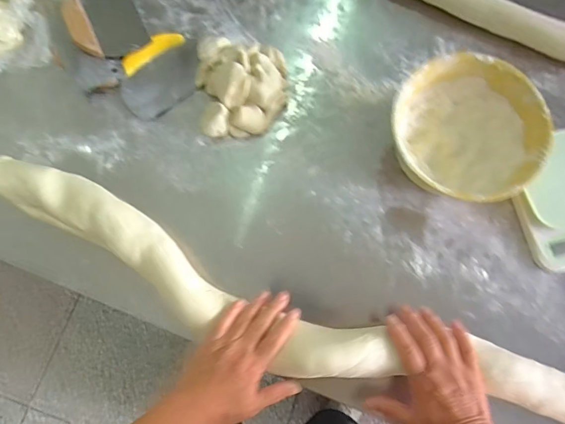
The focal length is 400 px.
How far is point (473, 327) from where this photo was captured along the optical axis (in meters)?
0.556

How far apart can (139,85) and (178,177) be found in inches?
6.48

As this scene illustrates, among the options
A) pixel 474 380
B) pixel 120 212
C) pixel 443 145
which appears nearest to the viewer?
pixel 474 380

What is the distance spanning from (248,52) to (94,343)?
109.0 centimetres

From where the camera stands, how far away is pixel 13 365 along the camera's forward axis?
125.5 cm

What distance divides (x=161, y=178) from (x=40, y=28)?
0.317 metres

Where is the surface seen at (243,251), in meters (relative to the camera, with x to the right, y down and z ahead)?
(-0.058, 0.058, 0.578)

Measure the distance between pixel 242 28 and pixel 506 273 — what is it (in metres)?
0.559

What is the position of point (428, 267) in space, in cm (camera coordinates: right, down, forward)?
(21.1, 8.0, 57.1)

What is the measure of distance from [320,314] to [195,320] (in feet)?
0.584

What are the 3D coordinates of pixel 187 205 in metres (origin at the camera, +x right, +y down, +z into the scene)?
(-0.142, -0.009, 0.590)

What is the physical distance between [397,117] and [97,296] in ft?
1.625

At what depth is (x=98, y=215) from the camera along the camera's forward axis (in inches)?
20.66

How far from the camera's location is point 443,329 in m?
0.504

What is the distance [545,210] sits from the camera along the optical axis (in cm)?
59.1

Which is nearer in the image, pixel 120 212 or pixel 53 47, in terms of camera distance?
pixel 120 212

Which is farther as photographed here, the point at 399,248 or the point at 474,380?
the point at 399,248

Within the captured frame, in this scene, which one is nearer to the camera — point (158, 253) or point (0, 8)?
point (158, 253)

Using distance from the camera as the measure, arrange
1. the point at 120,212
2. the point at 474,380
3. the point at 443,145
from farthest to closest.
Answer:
the point at 443,145 > the point at 120,212 > the point at 474,380

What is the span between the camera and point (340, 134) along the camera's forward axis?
62.2 centimetres

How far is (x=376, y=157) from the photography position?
24.20 inches

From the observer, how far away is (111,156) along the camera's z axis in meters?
0.604

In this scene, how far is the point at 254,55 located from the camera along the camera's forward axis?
0.596 m
